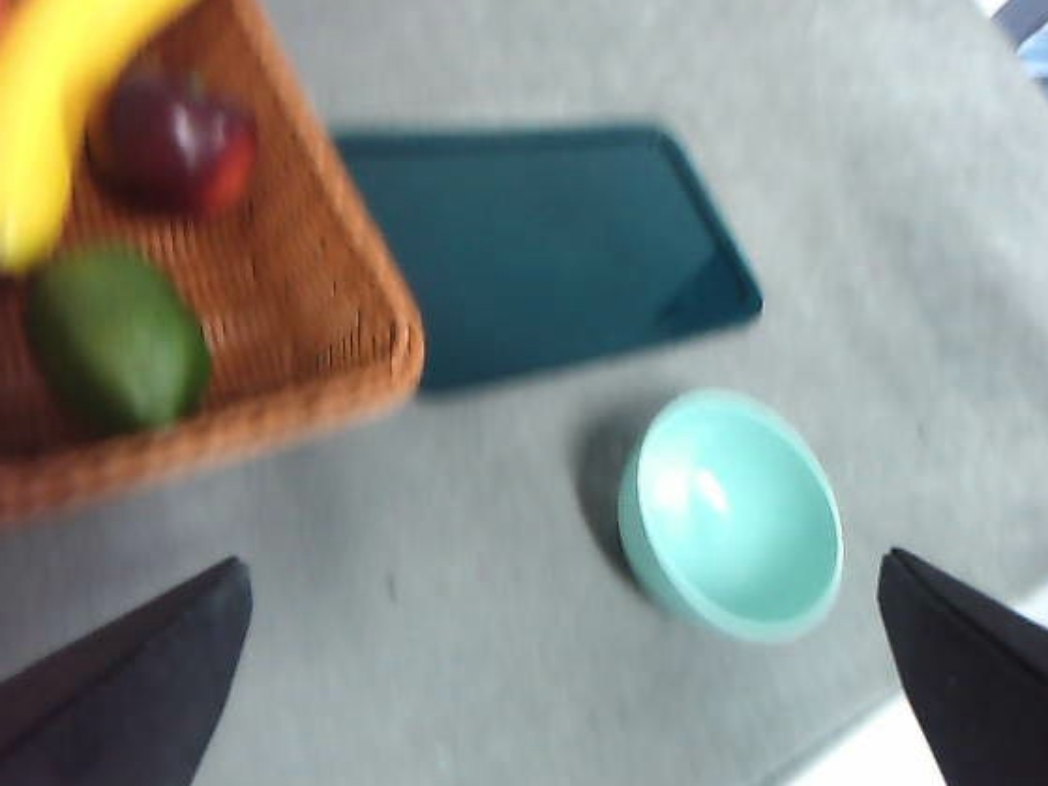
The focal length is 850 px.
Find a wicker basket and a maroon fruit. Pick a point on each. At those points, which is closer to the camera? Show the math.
Wicker basket: at (314, 280), depth ~ 37.8 cm
Maroon fruit: at (177, 145), depth ~ 34.2 cm
Depths: 34.2 < 37.8
Closer to the camera: maroon fruit
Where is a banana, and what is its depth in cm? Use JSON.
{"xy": [68, 79], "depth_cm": 35.0}
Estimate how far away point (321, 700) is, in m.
0.338
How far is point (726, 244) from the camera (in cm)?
57.8
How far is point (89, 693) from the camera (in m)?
0.087
